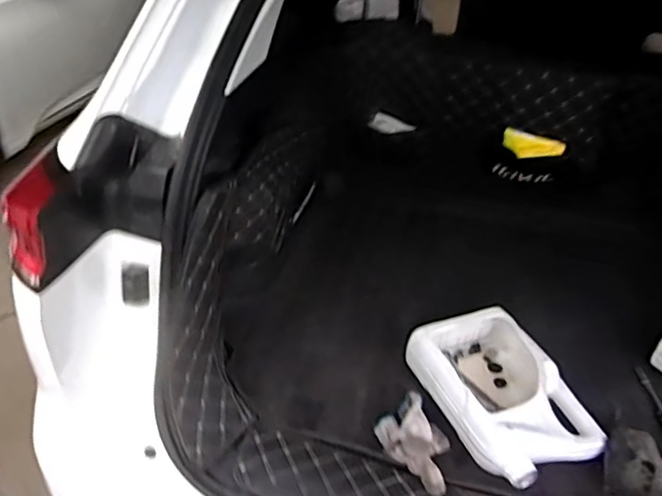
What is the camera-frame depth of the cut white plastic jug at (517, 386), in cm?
101.5
